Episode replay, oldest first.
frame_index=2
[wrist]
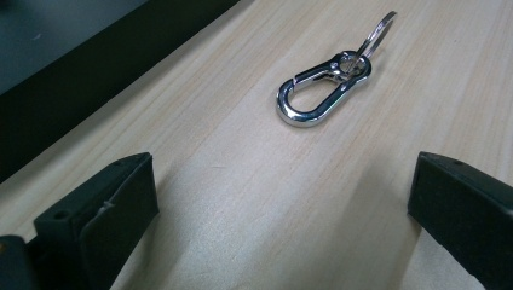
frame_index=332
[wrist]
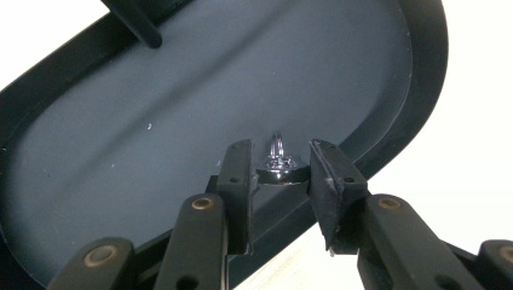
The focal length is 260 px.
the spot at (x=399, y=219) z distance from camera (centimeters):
6.4
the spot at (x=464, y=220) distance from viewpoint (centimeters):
19.3
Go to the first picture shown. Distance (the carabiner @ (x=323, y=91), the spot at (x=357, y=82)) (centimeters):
1.5
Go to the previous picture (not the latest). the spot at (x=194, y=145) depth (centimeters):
10.8
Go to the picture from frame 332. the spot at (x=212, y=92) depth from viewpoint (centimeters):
16.8
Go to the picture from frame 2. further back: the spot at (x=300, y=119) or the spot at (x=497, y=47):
spot at (x=497, y=47)
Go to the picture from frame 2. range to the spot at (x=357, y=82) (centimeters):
11.7
